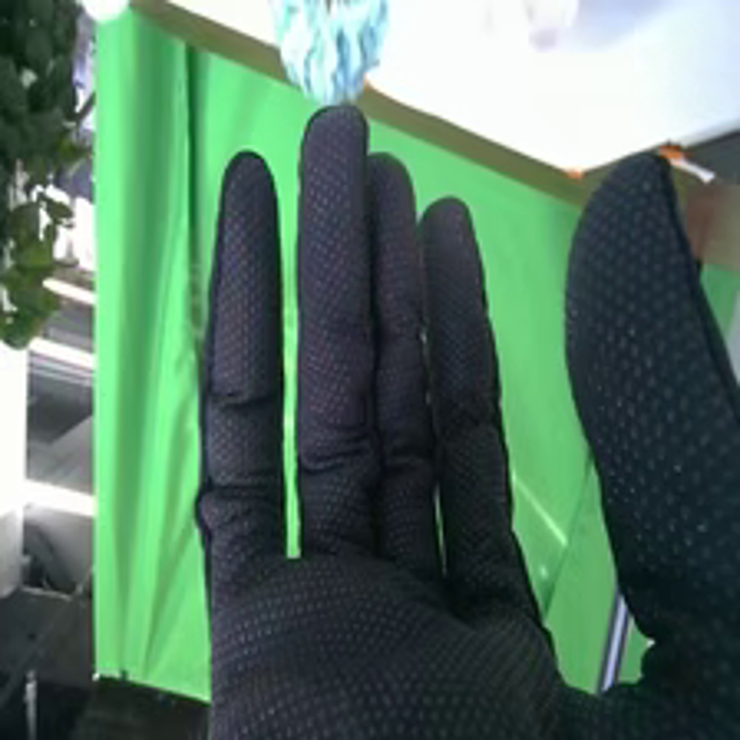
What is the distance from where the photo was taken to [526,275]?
3.746ft

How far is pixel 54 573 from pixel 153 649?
8.100 ft

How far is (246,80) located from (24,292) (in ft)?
6.342

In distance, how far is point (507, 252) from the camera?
1116 millimetres

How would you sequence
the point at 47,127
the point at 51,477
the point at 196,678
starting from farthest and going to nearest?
the point at 51,477
the point at 47,127
the point at 196,678

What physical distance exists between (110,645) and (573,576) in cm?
150.0

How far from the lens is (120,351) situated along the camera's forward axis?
107.5cm

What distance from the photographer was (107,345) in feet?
3.478

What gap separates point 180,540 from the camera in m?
1.130

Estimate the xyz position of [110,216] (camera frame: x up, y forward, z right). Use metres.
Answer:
(0.235, 1.026, -0.729)

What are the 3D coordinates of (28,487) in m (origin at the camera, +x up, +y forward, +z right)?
(-0.510, 2.787, -2.601)

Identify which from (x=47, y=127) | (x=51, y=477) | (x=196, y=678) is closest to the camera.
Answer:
(x=196, y=678)

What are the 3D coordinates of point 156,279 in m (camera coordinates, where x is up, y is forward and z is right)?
(0.147, 1.104, -0.645)

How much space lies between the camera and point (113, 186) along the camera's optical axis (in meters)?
1.019

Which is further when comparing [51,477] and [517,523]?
[51,477]

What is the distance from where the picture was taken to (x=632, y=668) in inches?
49.56

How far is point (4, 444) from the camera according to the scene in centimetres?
256.7

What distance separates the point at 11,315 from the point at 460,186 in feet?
8.295

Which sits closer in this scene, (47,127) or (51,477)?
(47,127)

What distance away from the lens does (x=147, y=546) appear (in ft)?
3.809

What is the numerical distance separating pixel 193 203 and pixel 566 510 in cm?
129.1

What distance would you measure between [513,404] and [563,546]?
1.138 ft

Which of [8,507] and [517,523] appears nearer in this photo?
[517,523]
